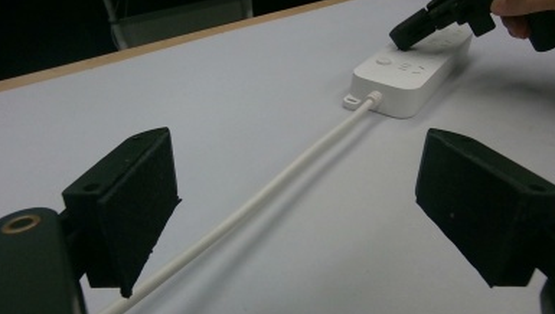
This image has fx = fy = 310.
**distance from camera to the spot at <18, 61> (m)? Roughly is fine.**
1.35 m.

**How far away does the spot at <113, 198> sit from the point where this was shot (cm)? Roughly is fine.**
7 cm.

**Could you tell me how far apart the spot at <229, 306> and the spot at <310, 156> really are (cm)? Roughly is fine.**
12 cm.

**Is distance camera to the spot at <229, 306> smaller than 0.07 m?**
No.

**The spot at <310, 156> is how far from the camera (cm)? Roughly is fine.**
23 cm.

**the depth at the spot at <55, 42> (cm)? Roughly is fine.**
136 cm.

